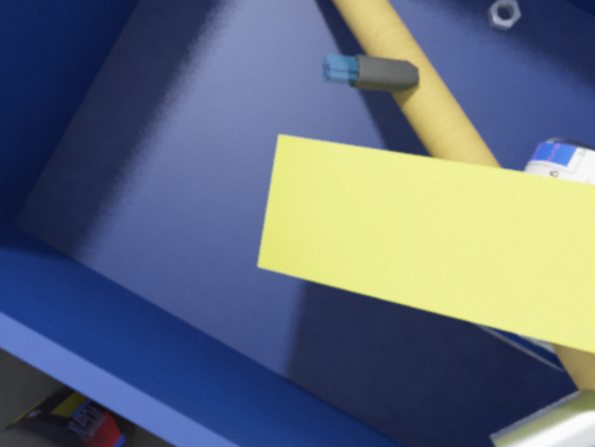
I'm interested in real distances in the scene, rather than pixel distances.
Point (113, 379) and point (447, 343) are 27.1 centimetres apart.
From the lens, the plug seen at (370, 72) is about 40.6 centimetres away.
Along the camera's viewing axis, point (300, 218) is 36.6 centimetres out.
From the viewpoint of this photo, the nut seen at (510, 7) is 51.3 centimetres away.
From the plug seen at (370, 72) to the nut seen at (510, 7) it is 15.2 centimetres.
